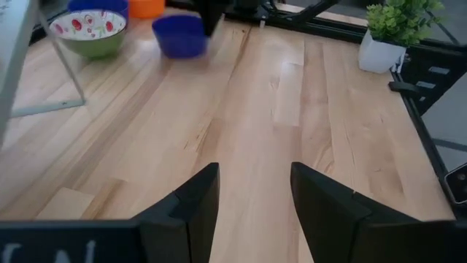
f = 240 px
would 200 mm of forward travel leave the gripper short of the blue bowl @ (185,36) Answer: Yes.
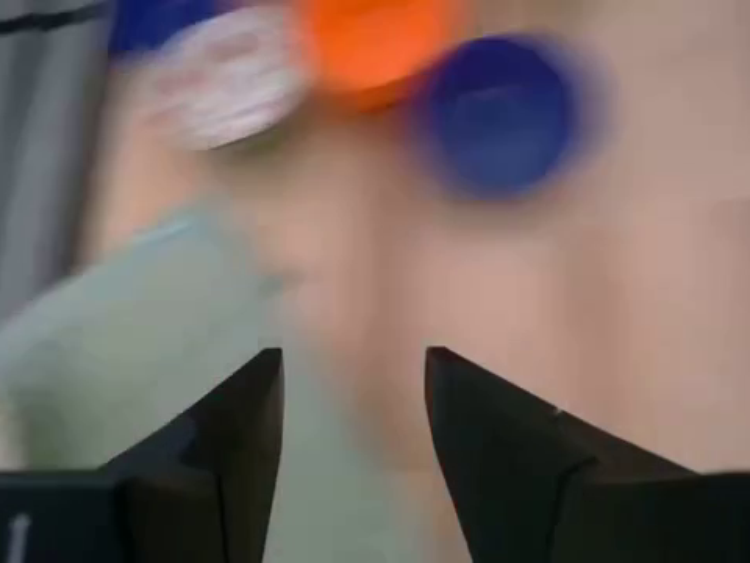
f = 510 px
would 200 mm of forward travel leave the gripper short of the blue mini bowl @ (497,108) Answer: Yes.
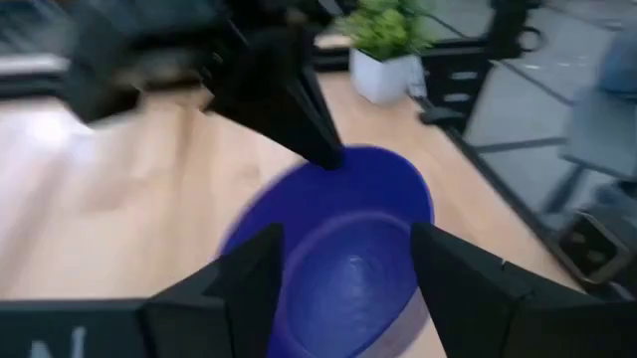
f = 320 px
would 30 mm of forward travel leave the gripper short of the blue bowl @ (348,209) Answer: Yes.
